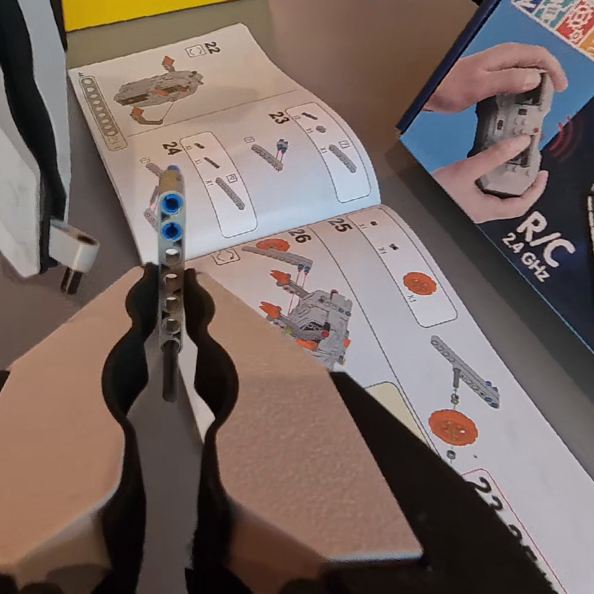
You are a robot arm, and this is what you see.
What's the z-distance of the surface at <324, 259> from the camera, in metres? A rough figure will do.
0.24 metres
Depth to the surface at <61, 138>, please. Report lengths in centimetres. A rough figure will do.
13 centimetres
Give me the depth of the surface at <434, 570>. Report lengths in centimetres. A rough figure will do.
7 centimetres
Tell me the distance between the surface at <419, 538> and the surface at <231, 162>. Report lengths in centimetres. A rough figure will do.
22 centimetres
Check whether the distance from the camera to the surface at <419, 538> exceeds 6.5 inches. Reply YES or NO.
NO
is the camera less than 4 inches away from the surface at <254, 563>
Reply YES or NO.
YES
